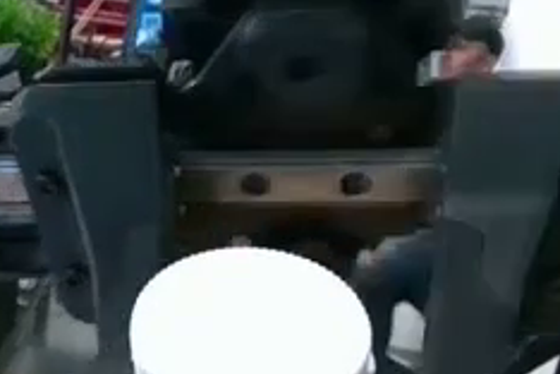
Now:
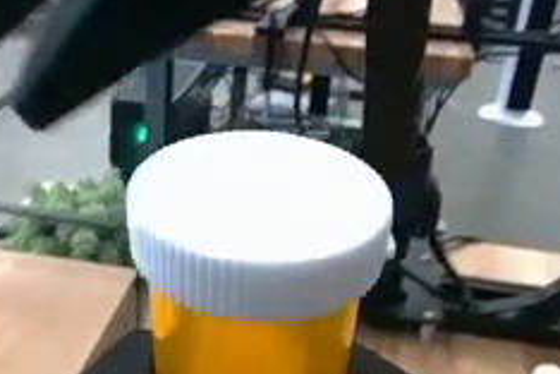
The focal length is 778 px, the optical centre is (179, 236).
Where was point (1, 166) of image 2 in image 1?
out of view
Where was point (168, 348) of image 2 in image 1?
moved
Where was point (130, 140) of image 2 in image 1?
out of view
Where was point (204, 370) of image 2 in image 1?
moved
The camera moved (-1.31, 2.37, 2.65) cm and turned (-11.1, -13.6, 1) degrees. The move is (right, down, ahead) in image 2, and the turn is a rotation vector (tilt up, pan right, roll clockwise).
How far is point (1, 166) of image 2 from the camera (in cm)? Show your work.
Same point in image 1: out of view, so can't triangulate
Depth ≈ 294.3 cm
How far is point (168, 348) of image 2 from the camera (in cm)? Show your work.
Same point in image 1: it moved, so can't triangulate
Depth ≈ 8.8 cm
